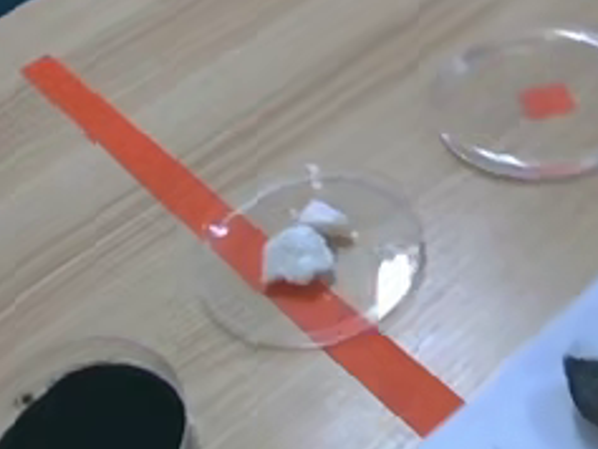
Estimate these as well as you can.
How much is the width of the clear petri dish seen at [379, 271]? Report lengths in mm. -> 91
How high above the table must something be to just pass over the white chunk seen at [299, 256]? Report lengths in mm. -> 16
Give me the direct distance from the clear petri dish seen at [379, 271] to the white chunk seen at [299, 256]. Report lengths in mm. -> 32
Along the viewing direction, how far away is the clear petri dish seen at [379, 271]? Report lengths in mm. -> 383
